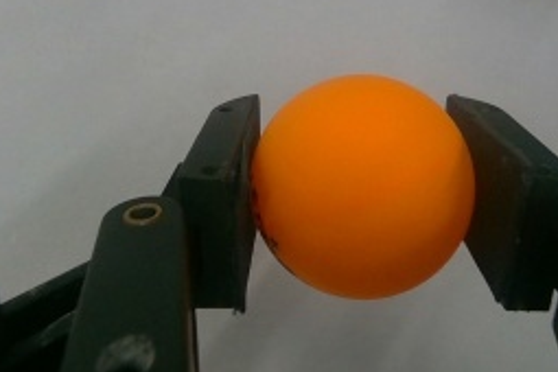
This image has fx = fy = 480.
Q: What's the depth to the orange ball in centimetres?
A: The orange ball sits about 7.6 cm away.
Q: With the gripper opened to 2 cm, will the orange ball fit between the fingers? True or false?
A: False
